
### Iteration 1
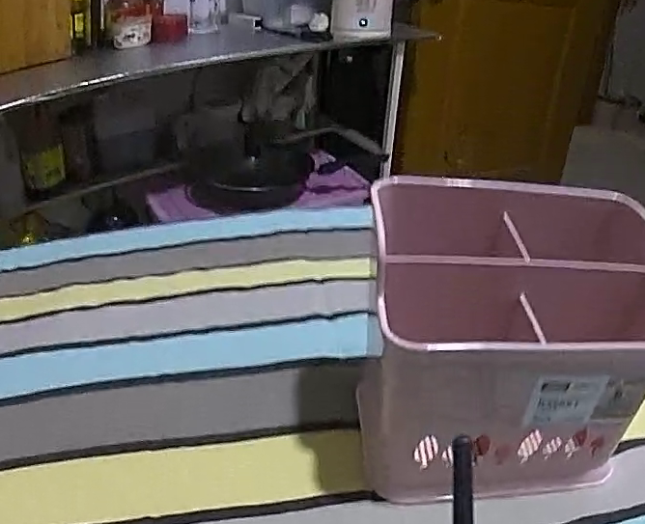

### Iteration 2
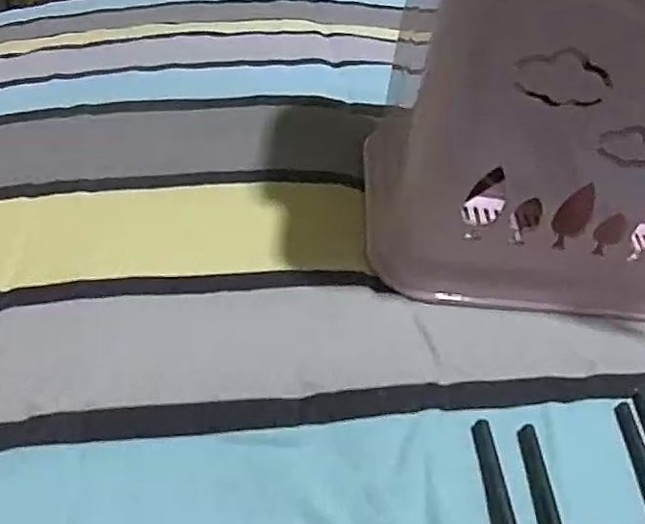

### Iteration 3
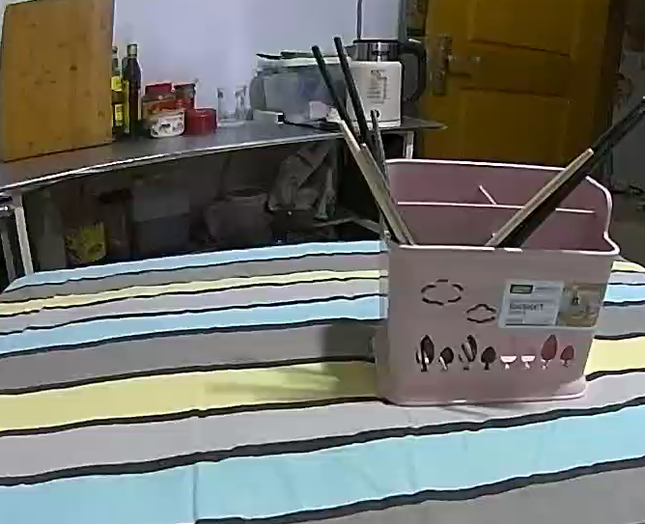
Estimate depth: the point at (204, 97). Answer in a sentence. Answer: From the viewpoint of this photo, the point at (204, 97) is 1721 millimetres away.
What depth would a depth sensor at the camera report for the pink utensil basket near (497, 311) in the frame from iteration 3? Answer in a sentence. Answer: As far as I can tell, the pink utensil basket near (497, 311) in the frame from iteration 3 is 356 millimetres from the camera.
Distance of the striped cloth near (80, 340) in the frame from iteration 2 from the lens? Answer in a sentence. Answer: From where the picture was taken, the striped cloth near (80, 340) in the frame from iteration 2 is about 156 millimetres away.
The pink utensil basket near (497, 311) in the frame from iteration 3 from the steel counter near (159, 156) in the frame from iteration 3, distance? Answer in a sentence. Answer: As the crow flies, the pink utensil basket near (497, 311) in the frame from iteration 3 to the steel counter near (159, 156) in the frame from iteration 3 is 1057 millimetres.
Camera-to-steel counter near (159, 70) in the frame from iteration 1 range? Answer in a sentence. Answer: The steel counter near (159, 70) in the frame from iteration 1 sits 1114 millimetres from the camera.
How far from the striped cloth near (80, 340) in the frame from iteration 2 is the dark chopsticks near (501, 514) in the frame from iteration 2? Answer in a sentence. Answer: The real-world distance between the dark chopsticks near (501, 514) in the frame from iteration 2 and the striped cloth near (80, 340) in the frame from iteration 2 is approximately 120 millimetres.
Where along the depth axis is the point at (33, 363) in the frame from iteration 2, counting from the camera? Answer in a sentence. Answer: The point at (33, 363) in the frame from iteration 2 lies at roughly 149 millimetres from the camera.
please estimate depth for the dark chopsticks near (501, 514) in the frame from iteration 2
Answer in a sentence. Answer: The distance between the lens and the dark chopsticks near (501, 514) in the frame from iteration 2 is 124 millimetres.
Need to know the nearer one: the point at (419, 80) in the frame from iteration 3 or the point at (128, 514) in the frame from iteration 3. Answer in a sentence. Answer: Comparing the point at (419, 80) in the frame from iteration 3 and the point at (128, 514) in the frame from iteration 3, the smaller distance from the camera belongs to the point at (128, 514) in the frame from iteration 3.
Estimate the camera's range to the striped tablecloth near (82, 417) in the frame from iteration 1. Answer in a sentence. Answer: As far as I can tell, the striped tablecloth near (82, 417) in the frame from iteration 1 is 346 millimetres from the camera.
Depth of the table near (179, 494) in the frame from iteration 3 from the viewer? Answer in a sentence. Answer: Looking through the camera, the table near (179, 494) in the frame from iteration 3 is about 296 millimetres away.
